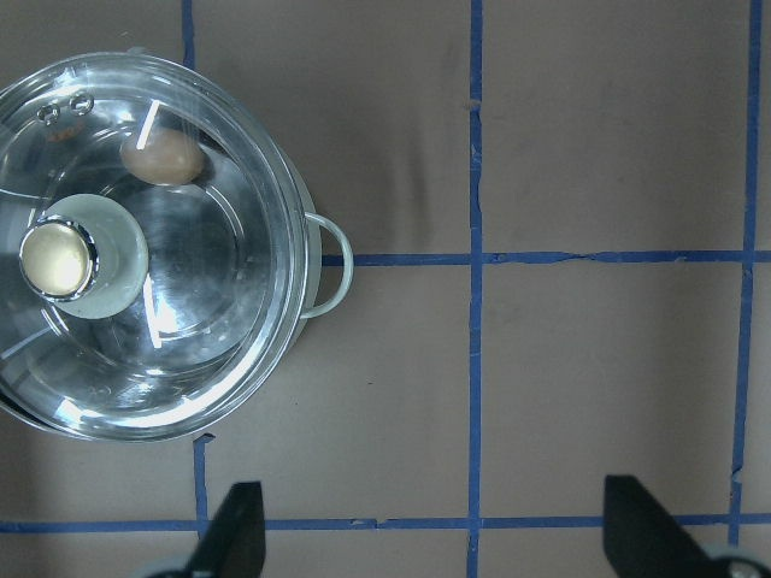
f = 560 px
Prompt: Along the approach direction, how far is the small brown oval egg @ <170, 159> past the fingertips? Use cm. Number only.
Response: 25.5

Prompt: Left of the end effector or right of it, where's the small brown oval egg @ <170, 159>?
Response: left

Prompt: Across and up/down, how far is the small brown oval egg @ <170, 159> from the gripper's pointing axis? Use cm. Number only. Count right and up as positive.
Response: -17.0, 12.9

